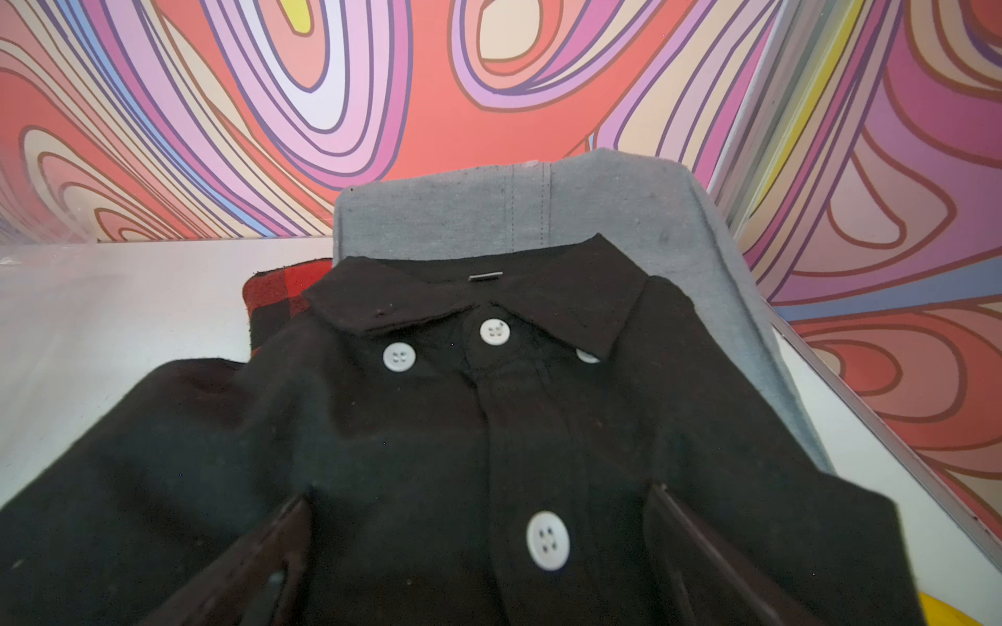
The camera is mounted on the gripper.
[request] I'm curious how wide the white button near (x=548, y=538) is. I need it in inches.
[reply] Maybe 0.4 inches.
